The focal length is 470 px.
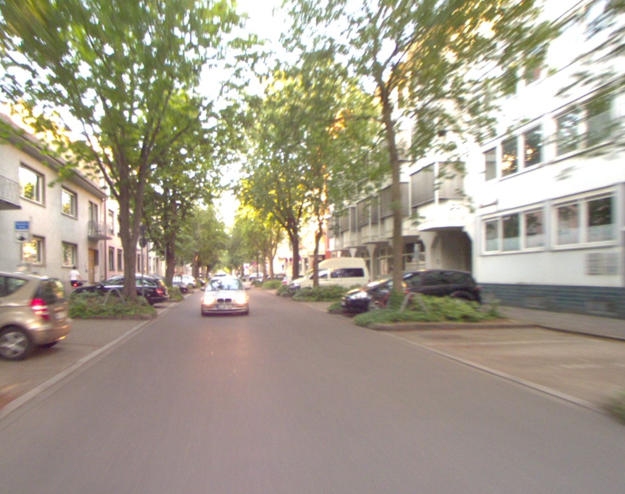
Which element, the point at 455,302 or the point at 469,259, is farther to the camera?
the point at 469,259

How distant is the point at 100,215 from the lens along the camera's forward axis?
33075mm

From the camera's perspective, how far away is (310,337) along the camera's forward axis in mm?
11991

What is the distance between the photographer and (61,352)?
29.4 feet

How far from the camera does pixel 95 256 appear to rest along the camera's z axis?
32.4m

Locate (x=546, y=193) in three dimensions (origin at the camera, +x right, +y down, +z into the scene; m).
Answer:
(7.44, -1.70, 17.46)

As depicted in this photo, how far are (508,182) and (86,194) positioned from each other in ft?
80.3

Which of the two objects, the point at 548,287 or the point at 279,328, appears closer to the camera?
the point at 279,328

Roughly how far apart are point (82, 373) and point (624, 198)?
1442cm

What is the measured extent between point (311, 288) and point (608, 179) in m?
14.4

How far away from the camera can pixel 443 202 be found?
22698 mm

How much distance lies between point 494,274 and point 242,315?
10145 mm

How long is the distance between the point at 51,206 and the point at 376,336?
1910 cm

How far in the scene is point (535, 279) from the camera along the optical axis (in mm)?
17855

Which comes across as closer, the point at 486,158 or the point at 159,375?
the point at 159,375

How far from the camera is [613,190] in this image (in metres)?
14.9

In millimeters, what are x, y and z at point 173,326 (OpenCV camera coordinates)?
(-4474, 2504, 14170)

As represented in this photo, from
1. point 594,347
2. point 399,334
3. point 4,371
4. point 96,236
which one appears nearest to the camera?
point 4,371

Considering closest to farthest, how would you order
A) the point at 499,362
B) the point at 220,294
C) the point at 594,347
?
1. the point at 499,362
2. the point at 594,347
3. the point at 220,294

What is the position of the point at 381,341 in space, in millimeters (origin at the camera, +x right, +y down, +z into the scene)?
(1525, 2314, 11732)

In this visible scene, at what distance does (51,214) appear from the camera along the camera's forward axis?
23.1 m

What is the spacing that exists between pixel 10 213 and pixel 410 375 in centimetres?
1810

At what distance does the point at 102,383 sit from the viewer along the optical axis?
669cm
